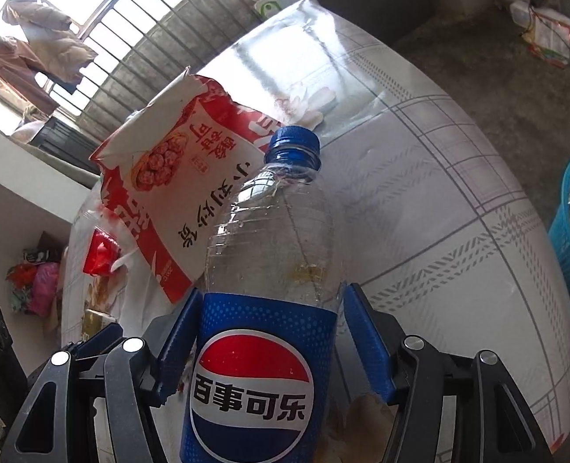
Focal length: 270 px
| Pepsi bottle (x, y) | (265, 331) |
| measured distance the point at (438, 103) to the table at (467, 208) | 9.1 centimeters |
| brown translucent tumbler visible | No |
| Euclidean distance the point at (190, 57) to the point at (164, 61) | 23.2 centimeters |
